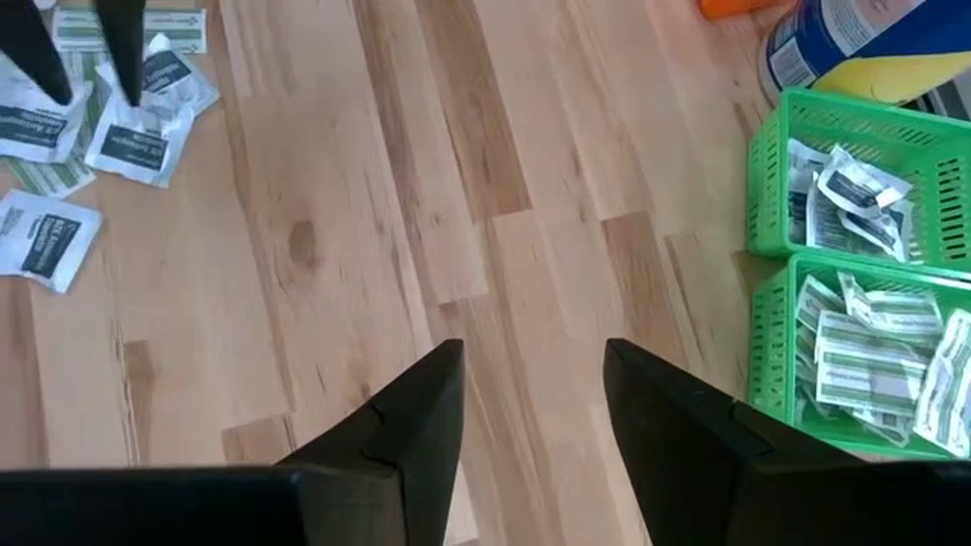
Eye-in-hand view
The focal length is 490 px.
(1) What is the distance between the camera and the pale green-and-white strip packet at <179, 23>?
Solution: around 12.8 in
(2) How much should the hand move up or down, in its own frame, to line up with the pale green-and-white strip packet at <179, 23>?
Solution: up: 3.8 in
(3) Is the pale green-and-white strip packet at <179, 23> left or right of the robot hand?
Solution: left
(4) Check: the white packet at <49, 228> lies to the left of the end effector? True or false?
Solution: true
(5) Let me know the depth of the white packet at <49, 228>.
Solution: around 11.4 in
